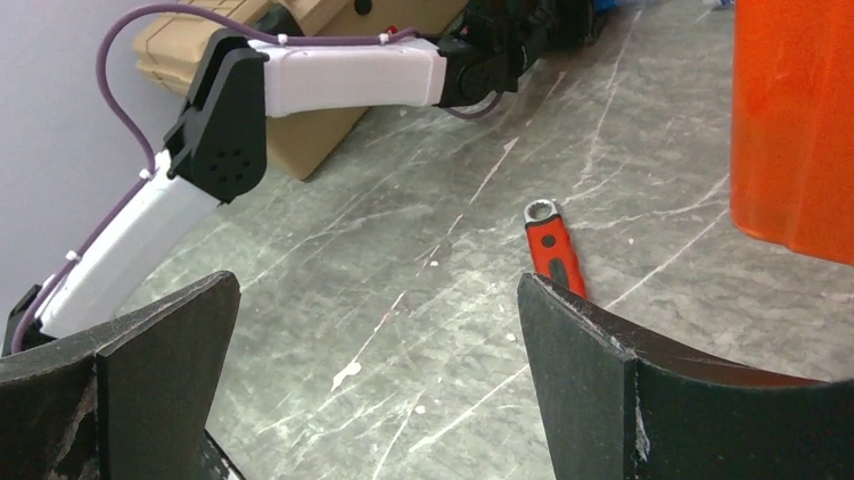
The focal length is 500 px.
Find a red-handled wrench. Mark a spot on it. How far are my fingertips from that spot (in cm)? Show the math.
Where the fingertips would meet: pixel (378, 282), depth ≈ 14.9 cm
Red-handled wrench: pixel (550, 245), depth ≈ 43.2 cm
Ahead = object depth - fingertip depth = 43.2 - 14.9 = 28.3 cm
Right of the fingertips ≈ 14.0 cm
Down from the fingertips ≈ 0.3 cm
Total distance = sqrt(ahead^2 + right^2 + down^2) = sqrt(28.3^2 + 14.0^2 + 0.3^2) = 31.6 cm
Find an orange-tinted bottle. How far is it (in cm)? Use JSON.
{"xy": [802, 26], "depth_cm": 23.5}
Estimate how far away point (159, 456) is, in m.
0.10
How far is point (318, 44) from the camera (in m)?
0.44
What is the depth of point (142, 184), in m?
0.45
